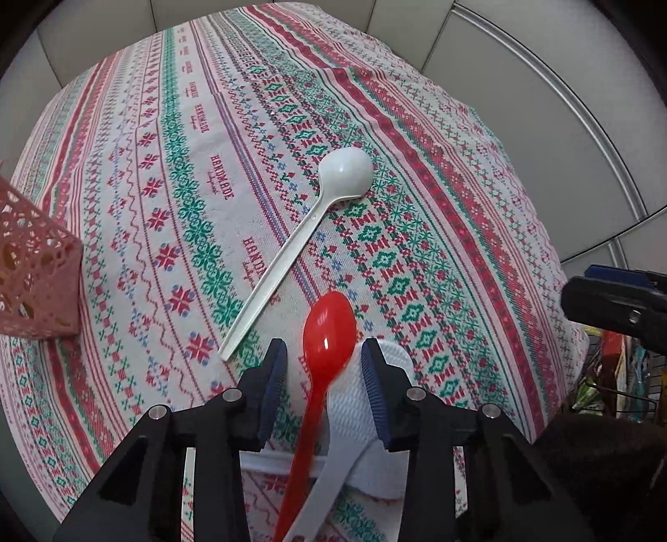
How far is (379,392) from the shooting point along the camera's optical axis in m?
0.088

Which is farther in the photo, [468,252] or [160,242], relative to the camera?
[468,252]

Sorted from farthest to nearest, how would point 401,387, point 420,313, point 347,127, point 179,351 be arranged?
1. point 347,127
2. point 420,313
3. point 179,351
4. point 401,387

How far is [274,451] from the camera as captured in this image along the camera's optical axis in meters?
0.114

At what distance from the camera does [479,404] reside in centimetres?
13.7

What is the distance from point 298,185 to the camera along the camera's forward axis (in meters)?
0.156

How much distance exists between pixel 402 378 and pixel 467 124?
26.7 cm

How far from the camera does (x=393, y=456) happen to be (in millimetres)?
121

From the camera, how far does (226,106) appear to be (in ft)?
0.548

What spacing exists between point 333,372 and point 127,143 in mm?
243

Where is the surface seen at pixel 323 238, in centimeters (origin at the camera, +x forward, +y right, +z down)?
(14.9, -0.2, -2.5)

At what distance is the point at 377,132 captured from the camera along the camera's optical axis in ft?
0.592

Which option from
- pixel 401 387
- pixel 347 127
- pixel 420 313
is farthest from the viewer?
pixel 347 127

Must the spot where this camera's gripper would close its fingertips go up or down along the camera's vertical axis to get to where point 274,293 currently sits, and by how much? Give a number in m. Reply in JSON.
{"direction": "up", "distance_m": 0.028}

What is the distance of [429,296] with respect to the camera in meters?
0.150

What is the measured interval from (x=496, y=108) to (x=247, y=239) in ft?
2.442

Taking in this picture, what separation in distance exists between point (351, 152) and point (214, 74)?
0.633ft

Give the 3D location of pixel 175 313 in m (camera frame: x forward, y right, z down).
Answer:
(0.125, -0.084, 0.018)

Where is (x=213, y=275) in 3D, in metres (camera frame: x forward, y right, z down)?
(0.134, -0.063, -0.003)

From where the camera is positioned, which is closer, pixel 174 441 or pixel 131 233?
pixel 174 441

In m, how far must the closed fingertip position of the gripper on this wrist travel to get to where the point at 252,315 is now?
0.042

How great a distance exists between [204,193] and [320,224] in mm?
79

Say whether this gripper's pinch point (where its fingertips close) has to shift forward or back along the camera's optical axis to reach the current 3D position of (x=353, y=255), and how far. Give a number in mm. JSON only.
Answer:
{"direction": "forward", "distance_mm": 19}

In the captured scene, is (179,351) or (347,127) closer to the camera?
(179,351)

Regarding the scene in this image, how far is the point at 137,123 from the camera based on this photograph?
0.522 ft

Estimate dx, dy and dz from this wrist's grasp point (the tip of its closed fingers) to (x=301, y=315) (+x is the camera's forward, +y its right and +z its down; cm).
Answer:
(0.6, -1.3, -1.7)

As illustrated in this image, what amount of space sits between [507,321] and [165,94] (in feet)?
1.246
